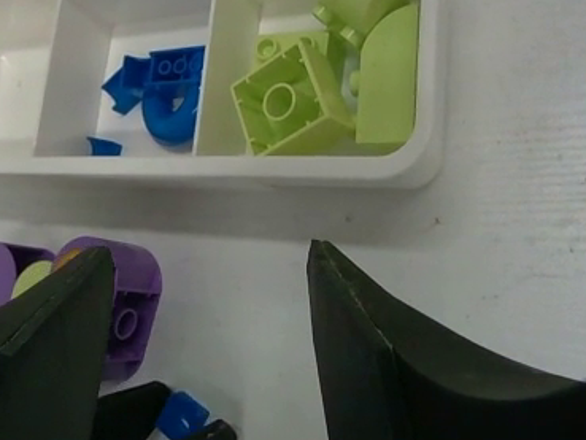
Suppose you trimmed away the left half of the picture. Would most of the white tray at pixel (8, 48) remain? no
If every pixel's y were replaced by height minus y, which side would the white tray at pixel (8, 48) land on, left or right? left
